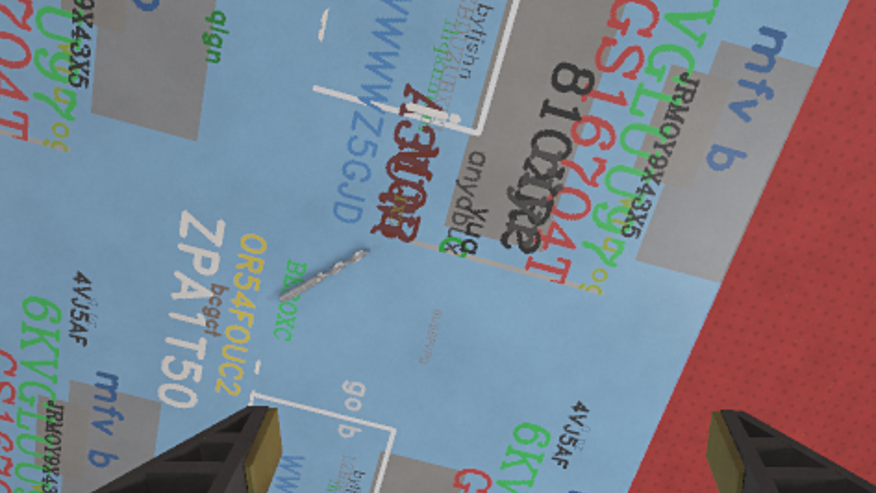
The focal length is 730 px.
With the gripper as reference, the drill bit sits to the left.
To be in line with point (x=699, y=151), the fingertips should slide 10.4 centimeters to the right.
